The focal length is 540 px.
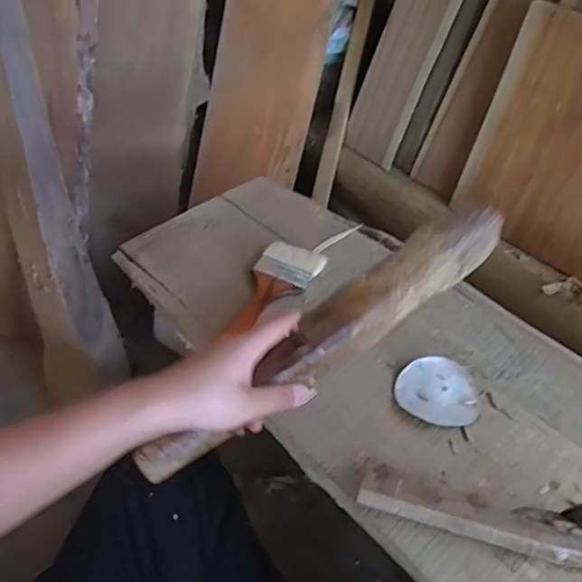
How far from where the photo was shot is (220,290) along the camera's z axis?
0.65m

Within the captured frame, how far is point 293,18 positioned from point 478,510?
86.1 cm

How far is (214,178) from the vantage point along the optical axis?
981mm

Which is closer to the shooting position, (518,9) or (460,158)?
(518,9)

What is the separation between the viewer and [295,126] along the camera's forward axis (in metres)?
0.98

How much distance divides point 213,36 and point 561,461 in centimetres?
88.1

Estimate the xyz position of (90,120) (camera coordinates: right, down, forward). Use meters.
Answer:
(-0.302, -0.257, 0.808)

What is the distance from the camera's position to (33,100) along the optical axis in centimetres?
69.1

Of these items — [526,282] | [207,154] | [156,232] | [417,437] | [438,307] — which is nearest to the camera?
[417,437]

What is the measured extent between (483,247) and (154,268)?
39.3cm

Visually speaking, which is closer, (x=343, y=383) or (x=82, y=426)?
(x=82, y=426)

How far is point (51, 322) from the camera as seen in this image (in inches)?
31.30

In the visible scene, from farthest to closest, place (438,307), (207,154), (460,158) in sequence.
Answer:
(207,154), (460,158), (438,307)

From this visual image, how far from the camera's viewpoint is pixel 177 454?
41.2 centimetres

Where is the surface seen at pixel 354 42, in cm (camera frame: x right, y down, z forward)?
(11.8, -45.8, 99.1)

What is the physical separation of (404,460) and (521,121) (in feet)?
1.73

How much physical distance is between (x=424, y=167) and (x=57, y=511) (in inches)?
30.52

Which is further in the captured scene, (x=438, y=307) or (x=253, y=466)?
(x=253, y=466)

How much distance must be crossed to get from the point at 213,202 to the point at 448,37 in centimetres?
45.4

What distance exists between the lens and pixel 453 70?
0.85m

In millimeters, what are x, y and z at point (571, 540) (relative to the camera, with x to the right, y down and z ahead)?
(235, 209, 449)

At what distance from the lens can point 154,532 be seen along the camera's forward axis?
573 mm

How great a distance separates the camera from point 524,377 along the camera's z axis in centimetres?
57.2
